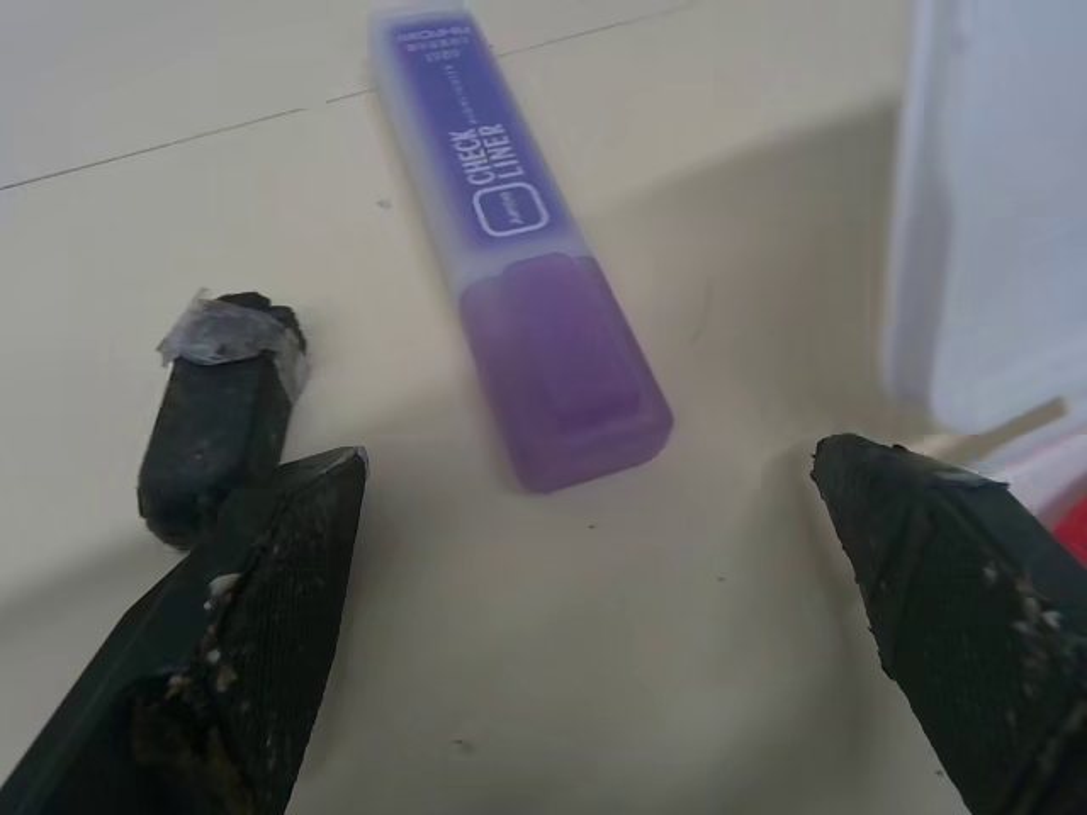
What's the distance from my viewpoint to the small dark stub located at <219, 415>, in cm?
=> Around 10.2 centimetres
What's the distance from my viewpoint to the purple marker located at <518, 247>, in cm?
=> Around 11.8 centimetres
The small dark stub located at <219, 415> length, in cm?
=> Around 4.2 centimetres
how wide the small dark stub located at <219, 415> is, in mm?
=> Around 19 millimetres
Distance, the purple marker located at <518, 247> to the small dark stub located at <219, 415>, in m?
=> Around 0.056 metres
